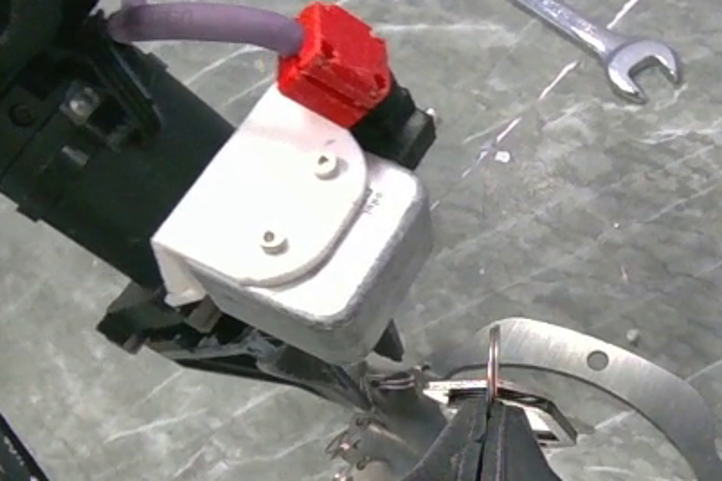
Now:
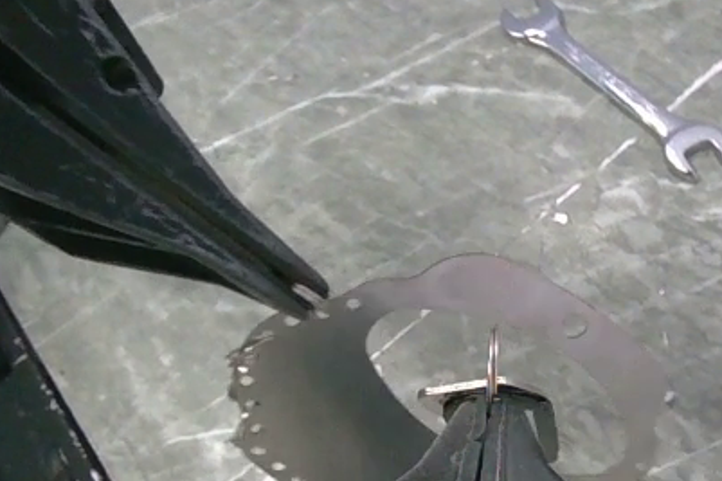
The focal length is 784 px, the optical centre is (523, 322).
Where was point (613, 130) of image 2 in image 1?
[551, 56]
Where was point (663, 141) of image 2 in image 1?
[605, 62]
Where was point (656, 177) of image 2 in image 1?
[600, 102]
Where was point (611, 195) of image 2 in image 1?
[554, 126]
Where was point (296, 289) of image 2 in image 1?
moved
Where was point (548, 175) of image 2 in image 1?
[485, 112]
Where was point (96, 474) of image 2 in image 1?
out of view
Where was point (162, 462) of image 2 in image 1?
[105, 460]
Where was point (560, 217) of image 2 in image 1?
[502, 155]
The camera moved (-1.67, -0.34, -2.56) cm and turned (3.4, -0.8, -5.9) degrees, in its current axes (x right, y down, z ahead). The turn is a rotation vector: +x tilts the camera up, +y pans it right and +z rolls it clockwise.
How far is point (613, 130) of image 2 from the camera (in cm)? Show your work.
Match in image 1: (551, 56)
Lens distortion: small
With the camera's turn undone = (551, 56) rotated by (-3.4, 0.8, 5.9) degrees = (586, 111)
Shift in x = 586 − 613 = -27 px
Pixels from centre = 586 − 523 = 63 px
Depth = (focal length × move right − pixels from centre × move ahead) ÷ shift = (784 × (-1.67) − 63 × (-2.56)) ÷ (-27) = (-1309.28 − (-161.28)) ÷ (-27) = -1148 ÷ (-27) = 42.5 cm
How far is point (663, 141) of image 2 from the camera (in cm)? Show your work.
Match in image 1: (605, 62)
Lens distortion: small
With the camera's turn undone = (605, 62) rotated by (-3.4, 0.8, 5.9) degrees = (638, 122)
Shift in x = 638 − 663 = -25 px
Pixels from centre = 638 − 523 = 115 px
Depth = (focal length × move right − pixels from centre × move ahead) ÷ shift = (784 × (-1.67) − 115 × (-2.56)) ÷ (-25) = (-1309.28 − (-294.4)) ÷ (-25) = -1014.88 ÷ (-25) = 40.6 cm
